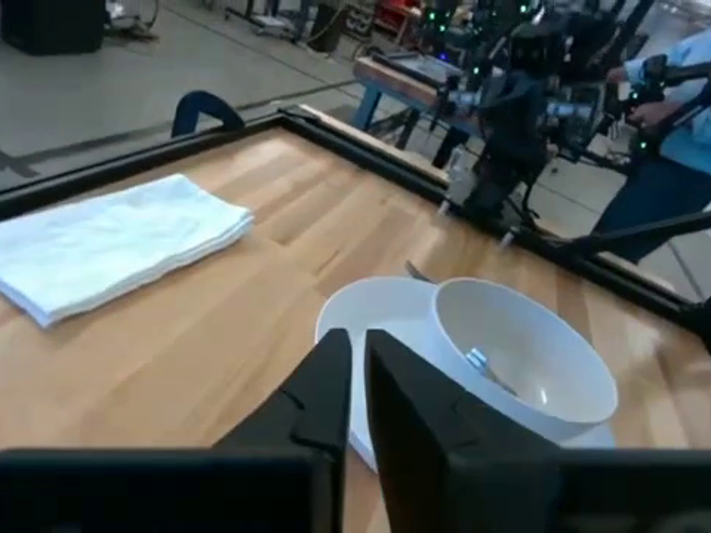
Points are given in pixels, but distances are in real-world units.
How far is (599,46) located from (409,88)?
1.313 metres

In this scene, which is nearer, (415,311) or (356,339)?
(356,339)

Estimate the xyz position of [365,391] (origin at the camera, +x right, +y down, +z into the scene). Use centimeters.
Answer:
(0.2, 2.6, 9.9)

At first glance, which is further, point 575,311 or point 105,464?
point 575,311

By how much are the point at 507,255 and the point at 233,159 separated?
42.3 centimetres

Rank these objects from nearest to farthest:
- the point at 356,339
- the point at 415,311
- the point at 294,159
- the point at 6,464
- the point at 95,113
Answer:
the point at 6,464, the point at 356,339, the point at 415,311, the point at 294,159, the point at 95,113

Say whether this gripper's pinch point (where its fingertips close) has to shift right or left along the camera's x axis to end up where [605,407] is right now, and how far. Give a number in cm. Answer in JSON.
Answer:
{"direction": "right", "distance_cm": 17.7}

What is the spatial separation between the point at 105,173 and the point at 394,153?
1.871 feet

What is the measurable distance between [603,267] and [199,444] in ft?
2.306

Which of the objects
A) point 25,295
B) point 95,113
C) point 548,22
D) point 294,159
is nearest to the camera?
point 25,295

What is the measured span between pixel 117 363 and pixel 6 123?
2.465 metres

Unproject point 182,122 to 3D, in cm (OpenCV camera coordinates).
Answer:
(-25.6, -21.3, 69.3)

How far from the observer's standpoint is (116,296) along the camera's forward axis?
0.360 metres

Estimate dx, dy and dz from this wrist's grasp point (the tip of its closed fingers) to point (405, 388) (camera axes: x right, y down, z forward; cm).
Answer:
(0.5, -0.1, -3.4)

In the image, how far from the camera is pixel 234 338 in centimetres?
37.5

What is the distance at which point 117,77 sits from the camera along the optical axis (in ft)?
10.255

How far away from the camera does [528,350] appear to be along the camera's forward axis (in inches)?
17.20

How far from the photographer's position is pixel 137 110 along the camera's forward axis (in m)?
2.771

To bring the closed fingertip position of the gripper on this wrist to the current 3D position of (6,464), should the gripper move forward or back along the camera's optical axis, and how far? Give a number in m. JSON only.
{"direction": "back", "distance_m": 0.078}

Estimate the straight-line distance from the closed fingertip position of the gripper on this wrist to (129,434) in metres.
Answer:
0.231

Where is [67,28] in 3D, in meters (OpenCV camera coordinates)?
(-1.901, -1.570, 3.023)

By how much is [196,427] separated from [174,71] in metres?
3.924

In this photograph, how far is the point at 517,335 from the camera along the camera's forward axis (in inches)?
17.11

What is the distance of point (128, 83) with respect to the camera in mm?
3091

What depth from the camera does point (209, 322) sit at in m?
0.379

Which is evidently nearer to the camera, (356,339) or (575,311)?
(356,339)

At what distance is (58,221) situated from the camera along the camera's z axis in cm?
39.4
